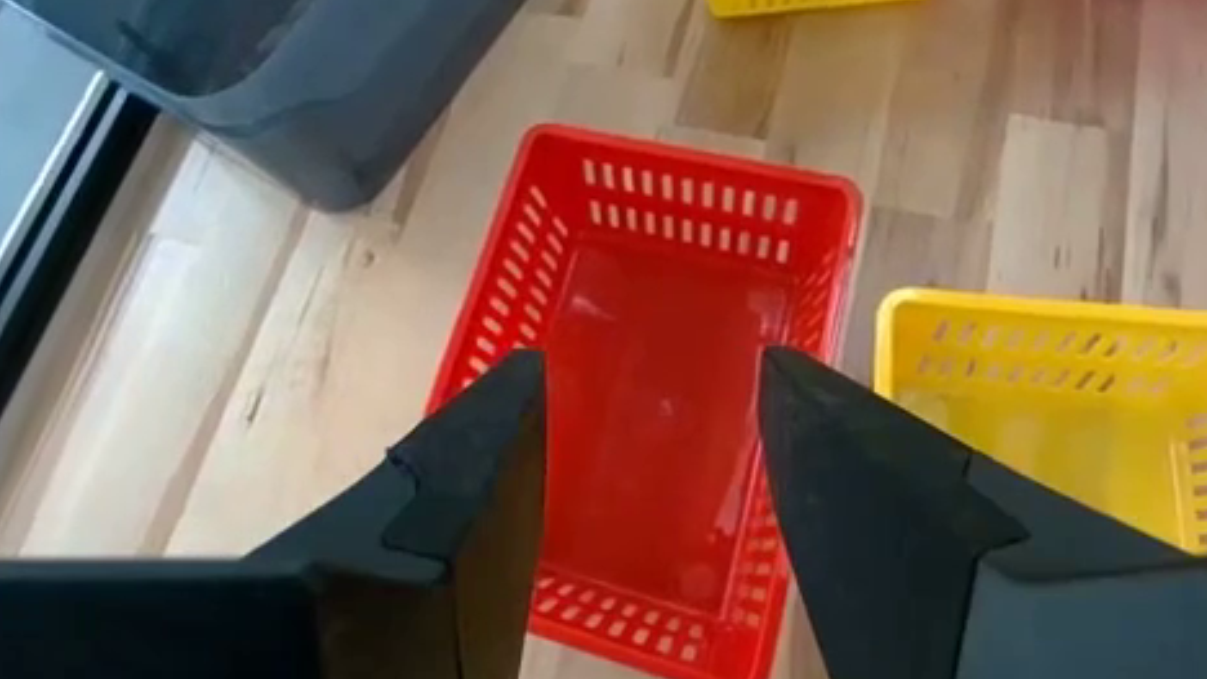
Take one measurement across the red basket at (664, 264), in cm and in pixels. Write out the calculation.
Actual span ~ 15.4 cm
Edges: (577, 646), (680, 148)
Span in pixels = sqrt((680 - 577)**2 + (646 - 148)**2) = 509 px
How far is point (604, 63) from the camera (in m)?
0.358
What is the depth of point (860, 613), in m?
0.078
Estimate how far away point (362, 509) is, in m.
0.064
